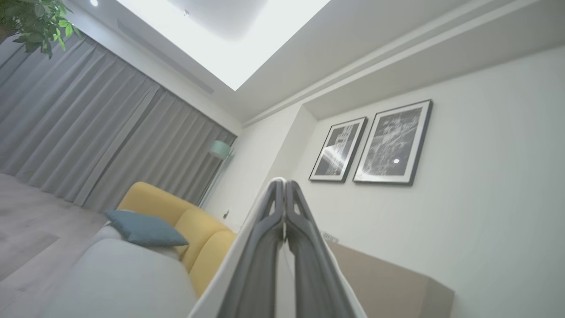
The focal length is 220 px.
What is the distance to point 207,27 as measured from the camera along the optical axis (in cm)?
233.6

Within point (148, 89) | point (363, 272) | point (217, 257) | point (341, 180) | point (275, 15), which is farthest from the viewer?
point (148, 89)

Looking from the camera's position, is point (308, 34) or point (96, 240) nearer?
point (96, 240)

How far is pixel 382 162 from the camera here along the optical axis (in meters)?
1.44

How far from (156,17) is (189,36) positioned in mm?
440

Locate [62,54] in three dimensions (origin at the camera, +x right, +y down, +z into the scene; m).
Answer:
(-2.967, -1.526, 2.732)

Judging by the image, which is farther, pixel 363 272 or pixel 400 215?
pixel 400 215

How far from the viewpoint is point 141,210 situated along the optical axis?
2.42 metres

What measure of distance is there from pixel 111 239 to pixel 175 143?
2.46 metres

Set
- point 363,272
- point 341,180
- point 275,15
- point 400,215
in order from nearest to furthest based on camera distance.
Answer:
point 363,272 < point 400,215 < point 341,180 < point 275,15

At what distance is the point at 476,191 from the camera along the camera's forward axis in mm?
955

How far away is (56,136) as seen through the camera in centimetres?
268.8

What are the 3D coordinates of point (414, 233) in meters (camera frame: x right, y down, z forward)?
(0.666, 0.333, 1.073)

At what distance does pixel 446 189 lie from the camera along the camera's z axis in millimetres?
1058

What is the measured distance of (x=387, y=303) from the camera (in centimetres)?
77.0

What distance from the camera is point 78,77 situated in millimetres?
2834

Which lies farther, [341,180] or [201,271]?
[341,180]

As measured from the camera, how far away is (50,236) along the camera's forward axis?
1636 mm

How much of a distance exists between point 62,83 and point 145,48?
1.19 meters

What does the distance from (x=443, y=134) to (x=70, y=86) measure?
165.90 inches

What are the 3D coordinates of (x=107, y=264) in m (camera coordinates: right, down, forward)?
(-0.778, 0.430, 0.928)

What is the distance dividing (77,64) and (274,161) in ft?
10.27

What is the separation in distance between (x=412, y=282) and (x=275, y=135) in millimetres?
2021
